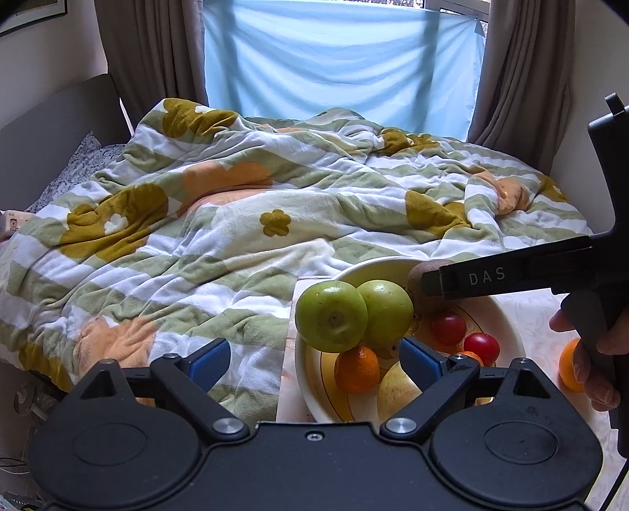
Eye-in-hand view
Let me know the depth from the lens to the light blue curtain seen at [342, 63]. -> 1051mm
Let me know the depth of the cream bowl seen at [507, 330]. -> 219mm
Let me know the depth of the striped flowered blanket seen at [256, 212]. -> 597mm
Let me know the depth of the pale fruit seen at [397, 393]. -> 159mm
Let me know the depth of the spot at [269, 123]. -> 1058mm
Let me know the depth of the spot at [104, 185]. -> 639mm
